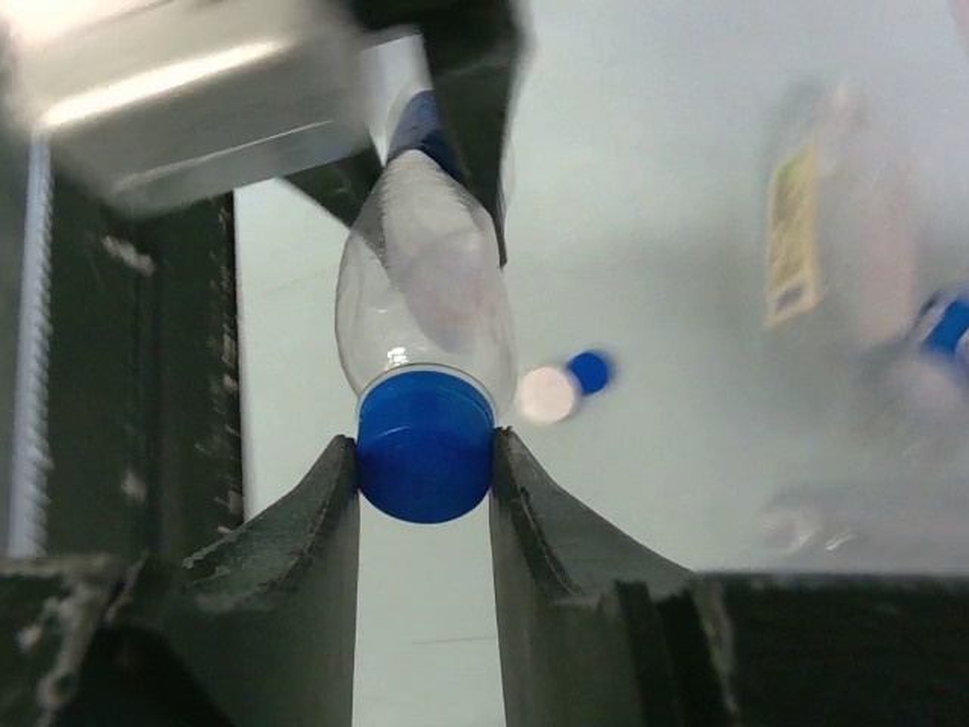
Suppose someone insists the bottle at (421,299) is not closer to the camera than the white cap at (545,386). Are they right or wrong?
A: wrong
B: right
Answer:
A
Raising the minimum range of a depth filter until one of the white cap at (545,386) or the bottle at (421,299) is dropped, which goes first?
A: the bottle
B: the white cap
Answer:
A
